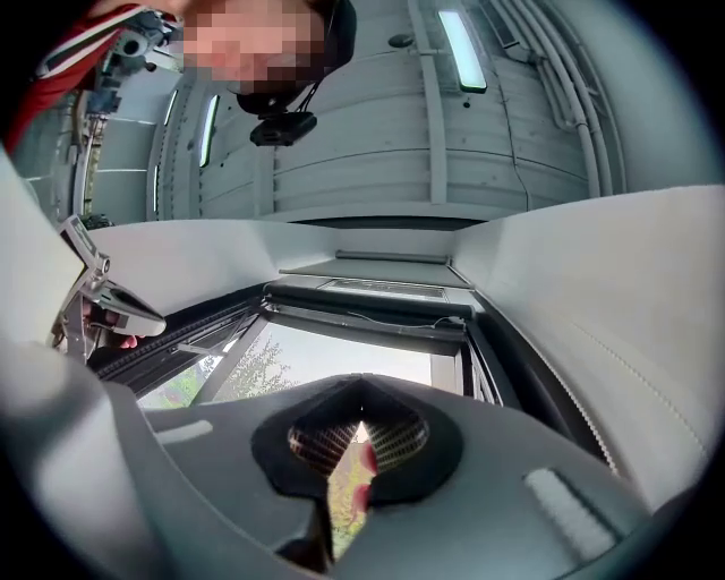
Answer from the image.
I'd like to know the distance between the spot at 356,220 and the insect screen at 368,305. Roughly is fine.

Somewhere around 103 centimeters.

Report the depth value at the spot at 403,219. Roughly is fine.

The camera is 120 centimeters from the spot at 403,219.

Could you estimate how far the spot at 372,377 is from the camera? Roughly is fine.

I'd say 10 centimeters.

How far back from the lens is the insect screen at 368,305? Roughly is fine.

Maybe 49 centimeters.

Now determine: the spot at 351,134 or the spot at 476,163, which is farther from the camera?

The spot at 351,134 is deeper.

Could you check if the spot at 340,176 is closer to the camera than 80 centimeters?

Nope

Does the gap between the lens and the spot at 356,220 exceed 300 centimeters?

Nope

Give me the depth of the spot at 306,402. Roughly is fine.

That's 7 centimeters.

